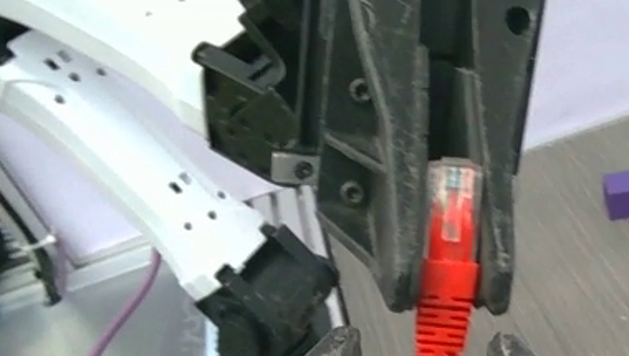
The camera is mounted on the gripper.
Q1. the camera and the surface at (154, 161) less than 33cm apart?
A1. No

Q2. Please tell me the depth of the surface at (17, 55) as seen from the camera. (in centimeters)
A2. 48.1cm

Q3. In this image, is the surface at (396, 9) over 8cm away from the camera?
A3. Yes

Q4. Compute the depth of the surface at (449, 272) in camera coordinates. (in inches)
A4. 5.7in

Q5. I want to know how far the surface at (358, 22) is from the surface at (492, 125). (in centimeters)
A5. 4.1cm

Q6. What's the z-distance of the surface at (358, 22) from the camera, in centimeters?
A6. 18.0cm

